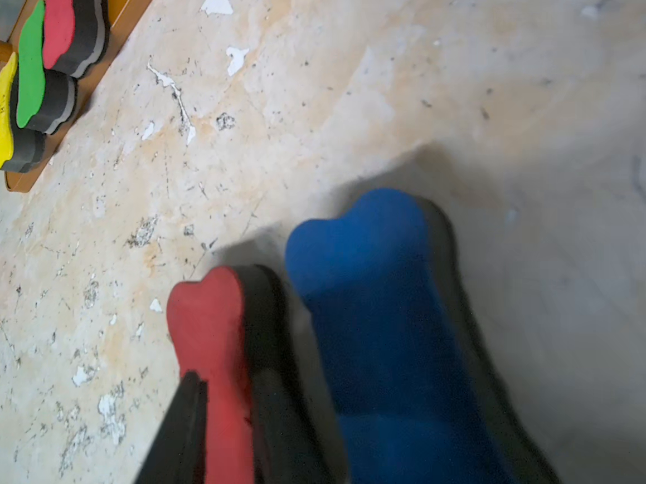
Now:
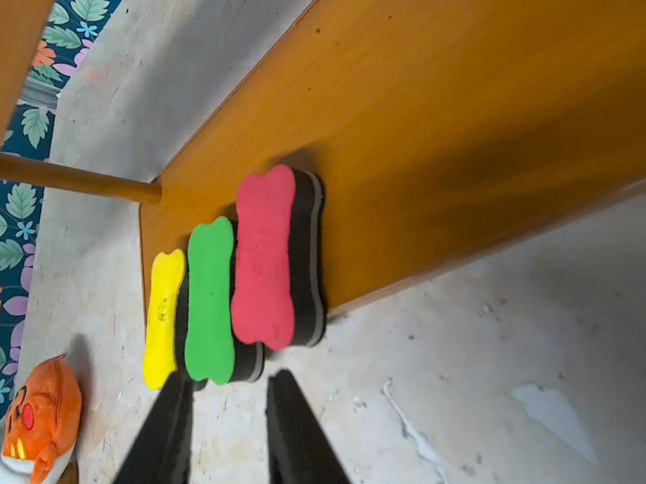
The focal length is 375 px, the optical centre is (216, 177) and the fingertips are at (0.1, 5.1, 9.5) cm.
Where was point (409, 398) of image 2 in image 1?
[159, 57]
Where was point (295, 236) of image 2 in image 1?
out of view
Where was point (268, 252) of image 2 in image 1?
out of view
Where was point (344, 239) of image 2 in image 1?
out of view
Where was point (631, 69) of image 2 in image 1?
out of view
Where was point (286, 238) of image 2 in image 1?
out of view
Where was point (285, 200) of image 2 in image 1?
out of view
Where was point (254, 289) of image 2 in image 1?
[54, 25]
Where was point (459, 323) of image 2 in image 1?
out of view
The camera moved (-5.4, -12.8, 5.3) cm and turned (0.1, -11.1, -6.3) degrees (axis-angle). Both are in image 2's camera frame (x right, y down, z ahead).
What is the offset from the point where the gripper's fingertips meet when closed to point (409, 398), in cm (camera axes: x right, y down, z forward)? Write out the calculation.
In image 1: (159, 57)
Lens distortion: small
With the camera's turn undone = (159, 57) rotated by (-0.1, 11.1, 6.3) degrees = (245, 57)
Shift in y = 57 - 398 = -341 px
Pixels from centre = 57 - 177 = -120 px
Depth = (focal length * move down - pixels from centre * move ahead) / shift = (375 * (-12.8) - (-120) * 5.3) / (-341) = (-4800 - (-636)) / (-341) = -4164 / (-341) = 12.2 cm
Right of the camera ~ 6.3 cm
Down from the camera ~ 6.8 cm
From the fingertips = (right, down, depth) - fingertips = (6.3, 6.8, 12.2) - (0.1, 5.1, 9.5) = (6.2, 1.7, 2.7) cm
Would the fingertips close on that exact spot? no
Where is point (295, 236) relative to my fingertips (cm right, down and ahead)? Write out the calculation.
In image 1: out of view, so can't triangulate
Estimated depth ~ 15.4 cm
Right of the camera = (x - centre x) * depth / focal length = (295 - 216) * 15.4 / 375 = 3.2 cm
Down from the camera = (y - centre y) * depth / focal length = (236 - 177) * 15.4 / 375 = 2.4 cm
From the fingertips = (right, down, depth) - fingertips = (3.2, 2.4, 15.4) - (0.1, 5.1, 9.5) = (3.1, -2.7, 5.9) cm
Would the fingertips close on that exact spot? no
